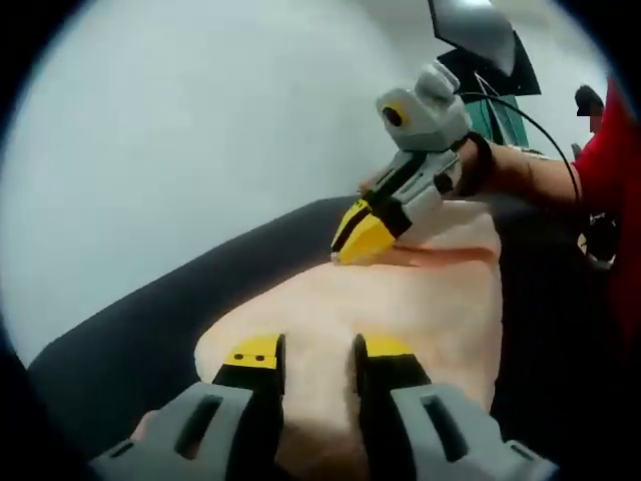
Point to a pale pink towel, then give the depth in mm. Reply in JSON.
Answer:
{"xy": [421, 311], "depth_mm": 126}

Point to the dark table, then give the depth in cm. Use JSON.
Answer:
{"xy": [150, 321], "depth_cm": 19.0}

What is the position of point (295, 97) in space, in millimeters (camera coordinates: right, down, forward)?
(-99, -499, 611)

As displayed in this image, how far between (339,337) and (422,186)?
122 millimetres

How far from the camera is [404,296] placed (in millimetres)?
142

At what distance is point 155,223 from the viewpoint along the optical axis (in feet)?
1.152

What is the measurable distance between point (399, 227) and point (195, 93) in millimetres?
567

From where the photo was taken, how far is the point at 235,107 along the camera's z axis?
0.463 meters

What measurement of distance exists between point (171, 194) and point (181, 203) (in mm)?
33

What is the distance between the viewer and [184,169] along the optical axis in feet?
1.284

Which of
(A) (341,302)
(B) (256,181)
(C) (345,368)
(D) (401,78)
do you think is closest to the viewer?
(C) (345,368)

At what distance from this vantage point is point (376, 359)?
78 mm

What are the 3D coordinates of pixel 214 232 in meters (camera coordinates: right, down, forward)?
(-0.269, -0.020, 0.471)

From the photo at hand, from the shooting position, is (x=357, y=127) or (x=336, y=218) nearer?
(x=336, y=218)

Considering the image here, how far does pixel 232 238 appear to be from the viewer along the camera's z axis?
1.606ft

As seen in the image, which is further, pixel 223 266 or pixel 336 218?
pixel 336 218

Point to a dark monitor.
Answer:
(481,40)

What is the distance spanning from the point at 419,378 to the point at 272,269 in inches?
9.18

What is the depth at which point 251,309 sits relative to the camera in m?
0.146

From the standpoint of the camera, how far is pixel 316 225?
416mm
